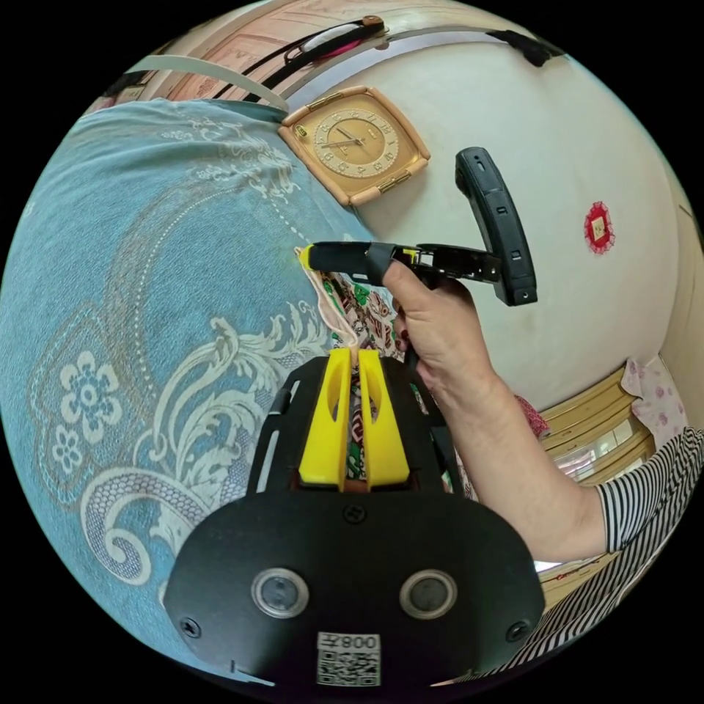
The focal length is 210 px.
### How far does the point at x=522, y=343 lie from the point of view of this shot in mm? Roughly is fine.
Approx. 975 mm

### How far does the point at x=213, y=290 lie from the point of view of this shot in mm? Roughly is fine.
Approx. 129 mm

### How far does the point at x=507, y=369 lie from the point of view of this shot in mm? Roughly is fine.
Approx. 1125 mm

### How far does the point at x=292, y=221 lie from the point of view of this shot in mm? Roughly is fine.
Approx. 262 mm

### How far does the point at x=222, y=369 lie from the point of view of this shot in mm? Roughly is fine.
Approx. 118 mm

